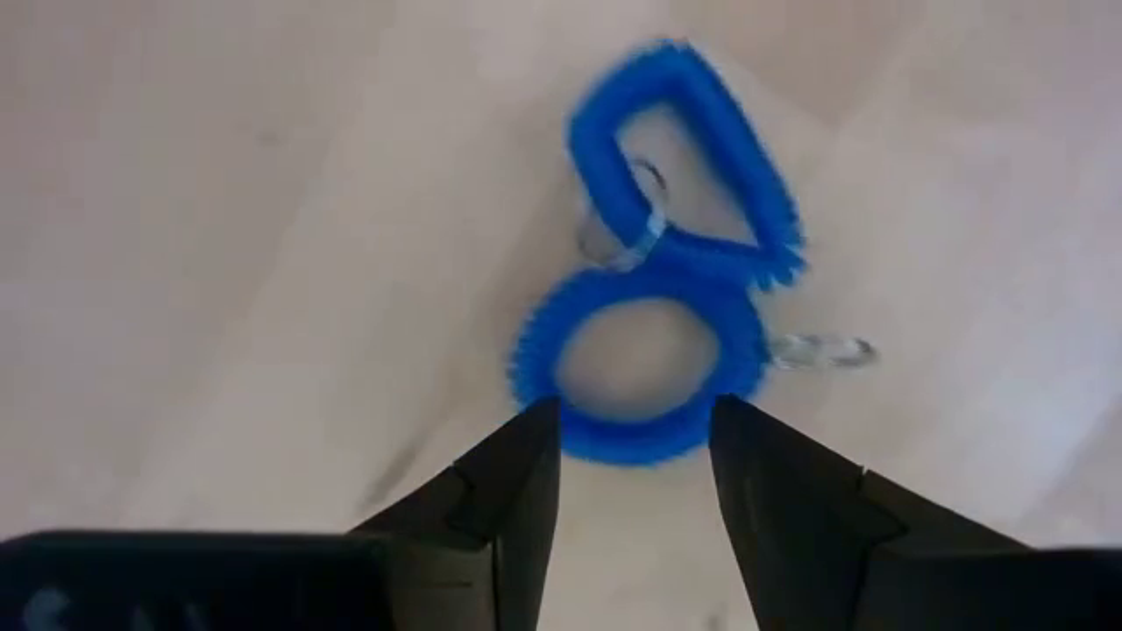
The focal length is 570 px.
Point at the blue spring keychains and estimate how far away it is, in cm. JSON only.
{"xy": [649, 358], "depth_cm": 13.5}
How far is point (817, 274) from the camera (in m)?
0.133
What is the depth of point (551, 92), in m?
0.125
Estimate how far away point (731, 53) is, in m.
0.125
